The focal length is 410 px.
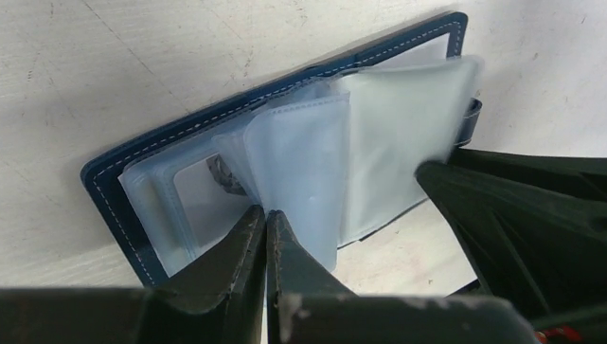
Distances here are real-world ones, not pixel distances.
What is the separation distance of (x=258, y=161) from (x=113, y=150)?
0.154 feet

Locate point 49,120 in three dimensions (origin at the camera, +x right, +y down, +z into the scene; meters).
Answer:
(-0.070, -0.014, 0.109)

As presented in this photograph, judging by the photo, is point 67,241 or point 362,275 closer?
point 67,241

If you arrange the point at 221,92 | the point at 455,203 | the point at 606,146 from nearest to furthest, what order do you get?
1. the point at 221,92
2. the point at 455,203
3. the point at 606,146

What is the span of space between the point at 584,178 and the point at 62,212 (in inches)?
7.70

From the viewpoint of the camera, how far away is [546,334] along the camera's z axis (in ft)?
0.571

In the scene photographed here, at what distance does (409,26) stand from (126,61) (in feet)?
0.359

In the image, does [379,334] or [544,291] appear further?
[544,291]

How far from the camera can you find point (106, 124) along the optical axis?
0.388 ft

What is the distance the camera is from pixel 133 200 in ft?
0.426

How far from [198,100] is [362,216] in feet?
0.335

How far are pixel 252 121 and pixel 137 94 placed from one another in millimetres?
37

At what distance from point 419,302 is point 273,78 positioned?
0.392 ft

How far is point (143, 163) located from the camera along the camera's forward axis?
127 mm

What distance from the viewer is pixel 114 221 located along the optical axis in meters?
0.134

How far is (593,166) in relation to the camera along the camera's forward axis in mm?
172

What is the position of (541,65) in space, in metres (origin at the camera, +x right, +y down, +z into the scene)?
(0.134, -0.060, 0.237)

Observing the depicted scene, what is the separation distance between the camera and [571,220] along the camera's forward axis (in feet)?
0.494

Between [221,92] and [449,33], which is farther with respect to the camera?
[449,33]

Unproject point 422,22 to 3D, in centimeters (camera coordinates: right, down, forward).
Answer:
(4.8, -6.1, 16.8)

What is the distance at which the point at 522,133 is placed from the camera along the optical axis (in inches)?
10.53

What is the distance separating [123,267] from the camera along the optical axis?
0.150 metres

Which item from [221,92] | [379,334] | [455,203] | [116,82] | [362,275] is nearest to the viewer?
[379,334]
